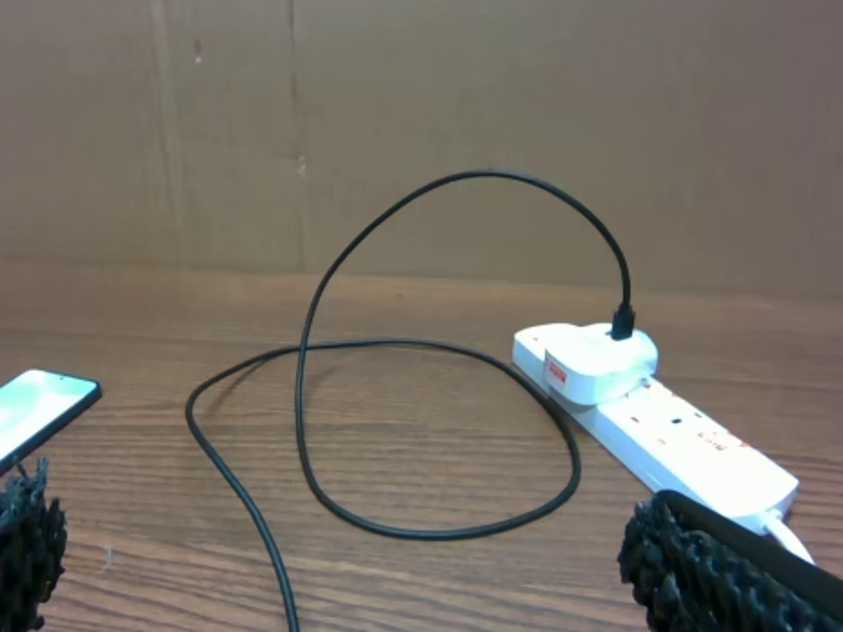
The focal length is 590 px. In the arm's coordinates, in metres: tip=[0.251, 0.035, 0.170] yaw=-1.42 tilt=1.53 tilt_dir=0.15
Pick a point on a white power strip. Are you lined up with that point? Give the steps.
White power strip: at (676, 449)
Where the gripper would land if lowered straight down: below the image
Error right in the image ≈ 0.176 m
Error up in the image ≈ 0.192 m
Image right, in the arm's axes = (cos(yaw), sin(yaw)) = (cos(-1.42), sin(-1.42)) = (0.150, -0.989)
Image up, in the arm's axes = (-sin(yaw), cos(yaw)) = (0.989, 0.150)
Move = error right × image right + error up × image up = 0.176 × (0.150, -0.989) + 0.192 × (0.989, 0.150) = (0.216, -0.145) m
Goal = tip + move = (0.251, 0.035) + (0.216, -0.145) = (0.467, -0.110) m
Length of the move = √(0.216² + (-0.145)²) = 0.260 m
Lined up (within 0.02 m)? 0.260 ≥ 0.02, so no
